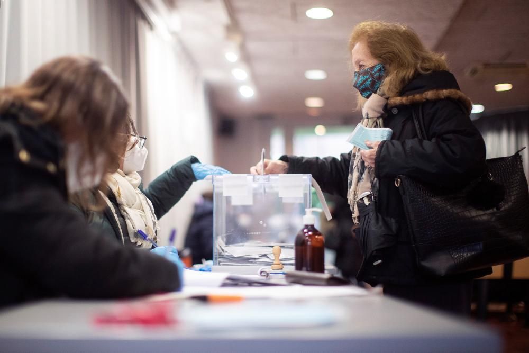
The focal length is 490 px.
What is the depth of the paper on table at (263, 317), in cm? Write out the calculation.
Opposite edges: (181, 317), (344, 313)
Real size ~ 24.3 cm
Size in the image = sqrt((344 - 181)**2 + (317 - 313)**2) = 163 px
Distance = focal length * real size / size in the image = 490 * 24.3 / 163 = 73.0 cm
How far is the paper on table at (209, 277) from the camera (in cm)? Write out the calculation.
Opposite edges: (184, 269), (229, 275)
Real size ~ 11.7 cm
Size in the image = sqrt((229 - 184)**2 + (275 - 269)**2) = 45 px
Distance = focal length * real size / size in the image = 490 * 11.7 / 45 = 127.4 cm
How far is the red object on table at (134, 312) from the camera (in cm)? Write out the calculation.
Opposite edges: (94, 318), (175, 318)
Real size ~ 12.7 cm
Size in the image = 175 - 94 = 81 px
Distance = focal length * real size / size in the image = 490 * 12.7 / 81 = 76.8 cm
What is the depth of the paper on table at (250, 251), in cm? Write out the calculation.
Opposite edges: (224, 250), (272, 250)
Real size ~ 19.8 cm
Size in the image = 272 - 224 = 48 px
Distance = focal length * real size / size in the image = 490 * 19.8 / 48 = 202.1 cm
